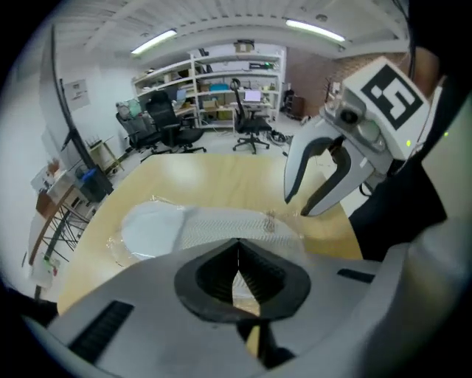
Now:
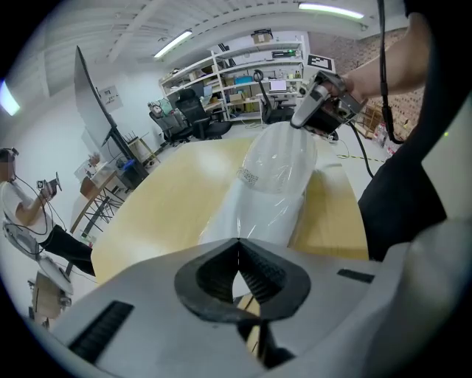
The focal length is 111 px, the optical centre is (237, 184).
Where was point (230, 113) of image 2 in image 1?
[202, 119]
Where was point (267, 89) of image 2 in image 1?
[241, 99]
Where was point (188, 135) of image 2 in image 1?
[156, 141]
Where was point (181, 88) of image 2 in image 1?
[153, 89]
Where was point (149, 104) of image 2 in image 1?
[117, 104]
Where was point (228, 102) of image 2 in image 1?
[201, 108]
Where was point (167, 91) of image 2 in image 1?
[138, 92]
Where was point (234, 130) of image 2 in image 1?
[205, 137]
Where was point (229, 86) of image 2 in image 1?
[204, 92]
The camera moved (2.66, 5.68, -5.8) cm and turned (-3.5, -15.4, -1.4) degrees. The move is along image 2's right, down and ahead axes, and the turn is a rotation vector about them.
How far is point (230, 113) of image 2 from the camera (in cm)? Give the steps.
Match in image 1: (202, 119)
Lens distortion: too large to triangulate
Estimated depth ≈ 282.2 cm
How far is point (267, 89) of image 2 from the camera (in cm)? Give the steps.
Match in image 1: (241, 99)
Lens distortion: too large to triangulate
Estimated depth ≈ 254.8 cm
